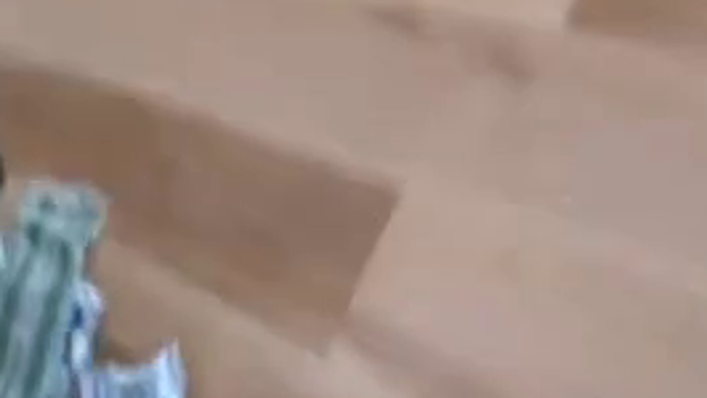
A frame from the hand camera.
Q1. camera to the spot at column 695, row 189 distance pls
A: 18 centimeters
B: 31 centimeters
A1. A: 18 centimeters

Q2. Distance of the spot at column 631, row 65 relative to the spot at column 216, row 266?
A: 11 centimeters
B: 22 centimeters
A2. A: 11 centimeters

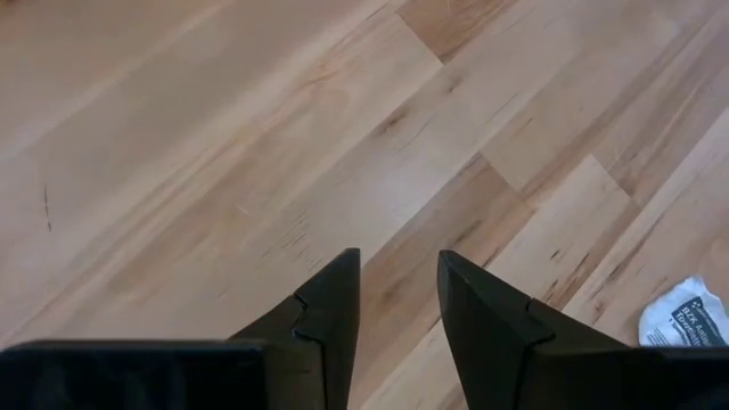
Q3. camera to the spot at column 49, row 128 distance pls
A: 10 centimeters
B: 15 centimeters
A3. B: 15 centimeters

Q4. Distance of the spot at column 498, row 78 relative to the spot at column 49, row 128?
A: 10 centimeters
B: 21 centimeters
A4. B: 21 centimeters

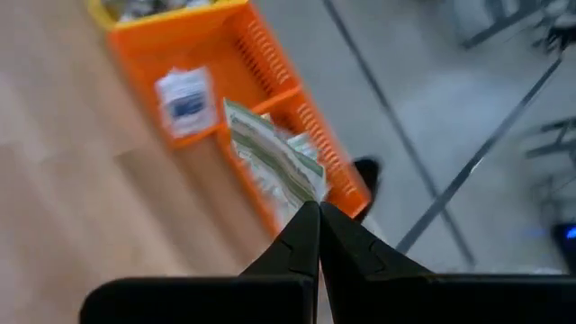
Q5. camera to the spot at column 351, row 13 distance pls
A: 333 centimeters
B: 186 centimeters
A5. B: 186 centimeters

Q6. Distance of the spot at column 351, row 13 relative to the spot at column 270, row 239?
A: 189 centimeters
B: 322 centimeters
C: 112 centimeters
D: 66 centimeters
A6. A: 189 centimeters

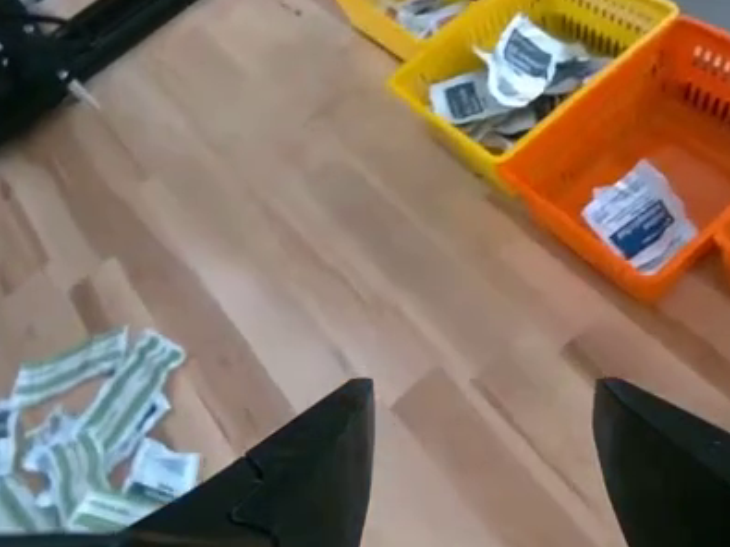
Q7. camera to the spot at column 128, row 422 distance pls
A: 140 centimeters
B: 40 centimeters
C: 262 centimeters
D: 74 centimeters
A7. B: 40 centimeters

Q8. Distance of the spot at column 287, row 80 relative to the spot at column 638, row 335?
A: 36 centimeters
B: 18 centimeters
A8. A: 36 centimeters

